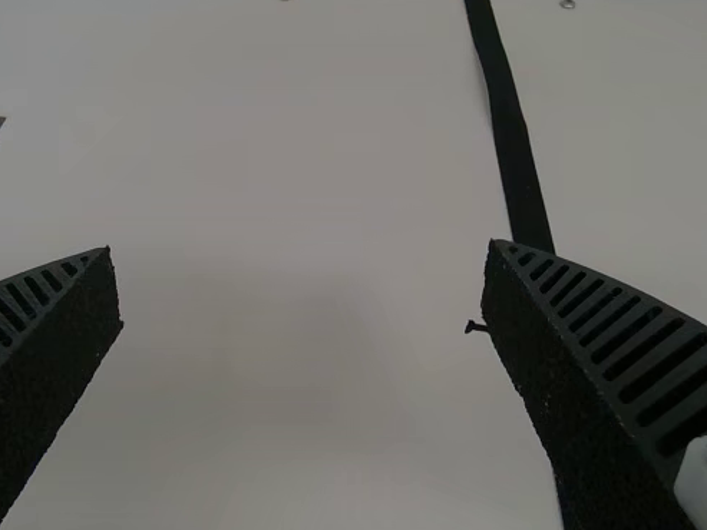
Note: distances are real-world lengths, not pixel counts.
**Question:** Distance between the spot at (461, 90) and the spot at (159, 185) please
Round it. Reply in plain English.
**Answer:** I get 23 centimeters.

**Question:** How far is the spot at (461, 90) from me, looking through this camera? Round it. Reply in plain English.
**Answer:** Close to 43 centimeters.

**Question:** Is the spot at (293, 194) farther from the camera than the spot at (451, 401), or is it the other way around? Reply in plain English.
**Answer:** The spot at (293, 194) is further.

**Question:** I want to know how far the spot at (159, 185) is from the camera. Round it. Reply in plain English.
**Answer:** Approximately 37 centimeters.

